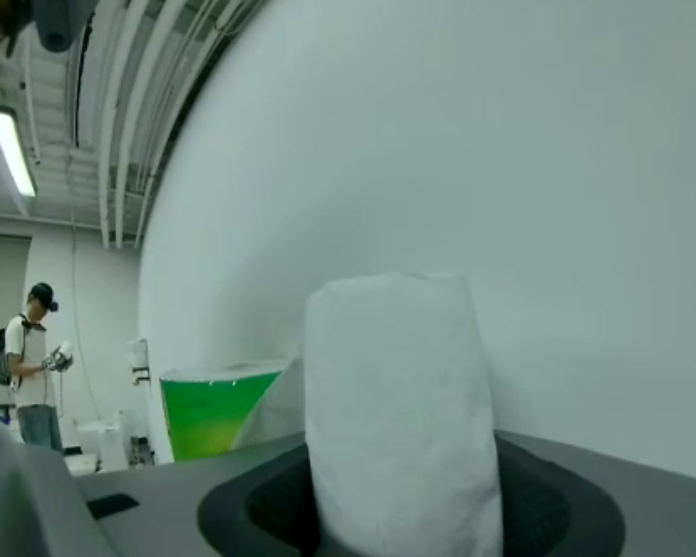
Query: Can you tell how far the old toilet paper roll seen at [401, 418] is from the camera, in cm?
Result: 5.8 cm.
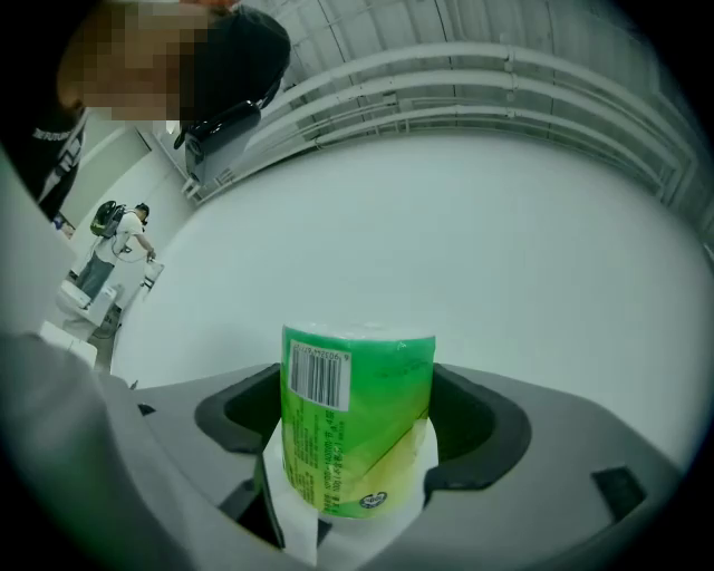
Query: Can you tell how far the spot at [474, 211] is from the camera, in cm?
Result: 29.6 cm.
